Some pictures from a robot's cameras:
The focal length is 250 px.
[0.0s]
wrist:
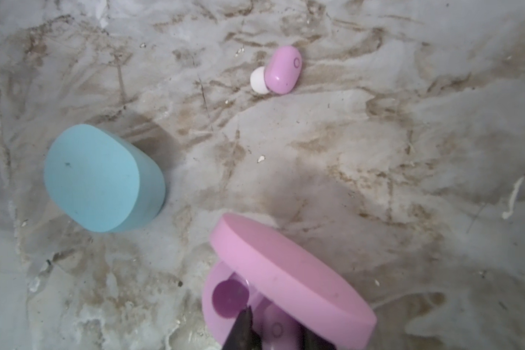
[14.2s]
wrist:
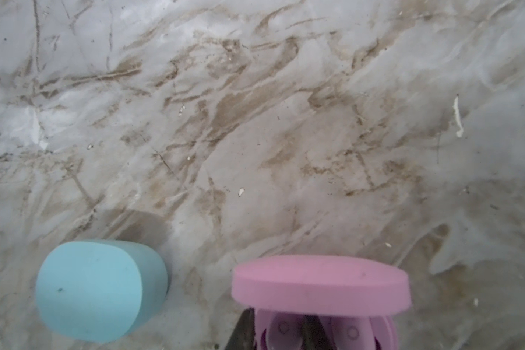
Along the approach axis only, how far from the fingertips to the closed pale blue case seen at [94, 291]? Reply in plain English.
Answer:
The approach depth from the fingertips to the closed pale blue case seen at [94, 291] is about 1.8 cm.
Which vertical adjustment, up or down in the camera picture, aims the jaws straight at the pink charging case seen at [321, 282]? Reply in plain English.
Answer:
To aim directly at the pink charging case seen at [321, 282], the end effector must shift, in its own camera frame, up.
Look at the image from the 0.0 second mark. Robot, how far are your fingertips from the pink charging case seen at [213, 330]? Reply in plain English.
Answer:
The distance separating the pink charging case seen at [213, 330] from the fingertips is 2.9 cm.
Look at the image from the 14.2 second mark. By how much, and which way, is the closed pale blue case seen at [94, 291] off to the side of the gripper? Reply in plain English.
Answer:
The side offset from the fingertips to the closed pale blue case seen at [94, 291] works out to 8.1 cm to the left.
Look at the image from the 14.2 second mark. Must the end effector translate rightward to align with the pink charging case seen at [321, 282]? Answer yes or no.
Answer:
Yes.
